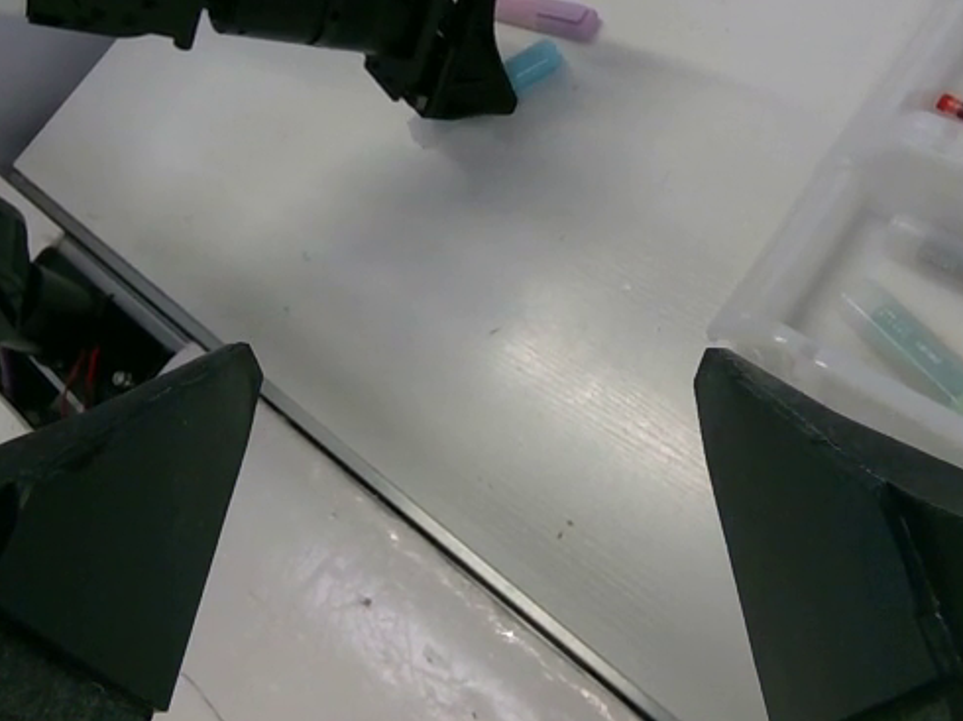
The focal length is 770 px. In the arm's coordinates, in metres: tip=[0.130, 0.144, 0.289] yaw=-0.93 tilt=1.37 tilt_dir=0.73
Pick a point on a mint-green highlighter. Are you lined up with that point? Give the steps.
Mint-green highlighter: pixel (875, 315)
Going straight down, the gripper lands at: (707, 546)
Error right in the image ≈ 0.096 m
Error up in the image ≈ 0.107 m
Image right, in the arm's axes = (cos(yaw), sin(yaw)) = (cos(-0.93), sin(-0.93)) = (0.598, -0.802)
Image up, in the arm's axes = (-sin(yaw), cos(yaw)) = (0.802, 0.598)
Move = error right × image right + error up × image up = 0.096 × (0.598, -0.802) + 0.107 × (0.802, 0.598) = (0.143, -0.013) m
New position = tip + move = (0.130, 0.144) + (0.143, -0.013) = (0.273, 0.131) m
Length of the move = √(0.143² + (-0.013)²) = 0.144 m
Lined up (within 0.02 m)? 0.144 ≥ 0.02, so no
